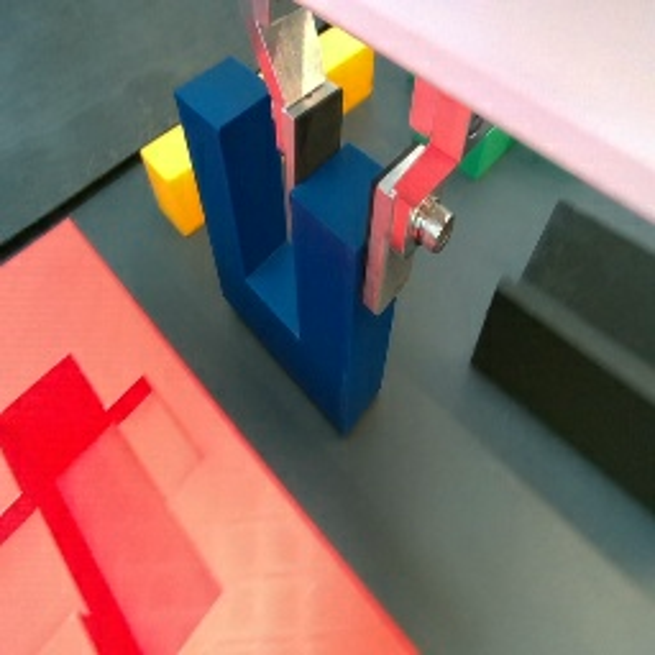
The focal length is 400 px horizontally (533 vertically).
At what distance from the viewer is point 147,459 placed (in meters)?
0.157

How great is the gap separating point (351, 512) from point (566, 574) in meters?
0.095

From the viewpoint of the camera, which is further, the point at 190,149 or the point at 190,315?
the point at 190,315

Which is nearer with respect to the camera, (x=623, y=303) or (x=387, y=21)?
(x=387, y=21)

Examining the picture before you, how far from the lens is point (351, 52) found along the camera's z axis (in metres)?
0.322

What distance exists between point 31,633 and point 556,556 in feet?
0.669

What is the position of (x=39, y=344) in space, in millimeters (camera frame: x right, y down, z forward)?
(-121, 4, 172)

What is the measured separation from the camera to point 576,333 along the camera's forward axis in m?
0.171

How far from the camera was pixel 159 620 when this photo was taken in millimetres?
163

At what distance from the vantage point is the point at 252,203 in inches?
7.95

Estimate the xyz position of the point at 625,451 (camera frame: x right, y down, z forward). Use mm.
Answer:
(135, 40, 176)

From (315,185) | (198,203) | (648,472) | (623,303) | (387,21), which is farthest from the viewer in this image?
(198,203)

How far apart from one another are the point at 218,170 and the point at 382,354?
0.104m

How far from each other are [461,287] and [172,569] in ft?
0.645

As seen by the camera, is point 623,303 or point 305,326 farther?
point 623,303

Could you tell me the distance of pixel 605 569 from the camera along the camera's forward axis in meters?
0.173

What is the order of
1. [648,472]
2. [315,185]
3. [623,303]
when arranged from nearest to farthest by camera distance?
1. [315,185]
2. [648,472]
3. [623,303]

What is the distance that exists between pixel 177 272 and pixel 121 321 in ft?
0.304

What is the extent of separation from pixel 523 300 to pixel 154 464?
0.166 m

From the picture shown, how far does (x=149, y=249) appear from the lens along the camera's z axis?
27.6cm

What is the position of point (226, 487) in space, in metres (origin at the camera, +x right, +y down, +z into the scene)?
(-0.033, 0.041, 0.140)

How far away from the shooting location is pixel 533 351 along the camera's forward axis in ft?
0.612

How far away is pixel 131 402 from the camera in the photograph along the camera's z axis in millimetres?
165
